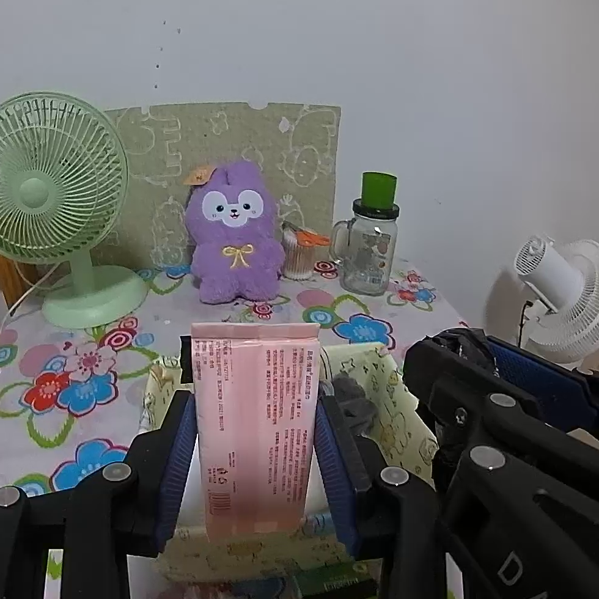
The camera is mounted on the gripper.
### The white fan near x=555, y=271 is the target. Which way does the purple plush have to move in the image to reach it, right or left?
right

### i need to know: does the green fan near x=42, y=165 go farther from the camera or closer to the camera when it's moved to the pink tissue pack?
closer

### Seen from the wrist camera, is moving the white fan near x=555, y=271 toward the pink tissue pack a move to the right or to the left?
left

